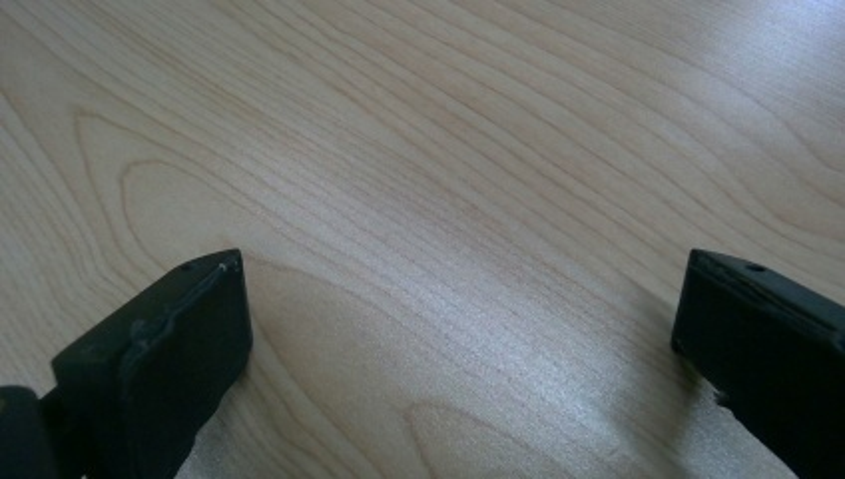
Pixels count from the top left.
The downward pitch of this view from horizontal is 64 degrees.
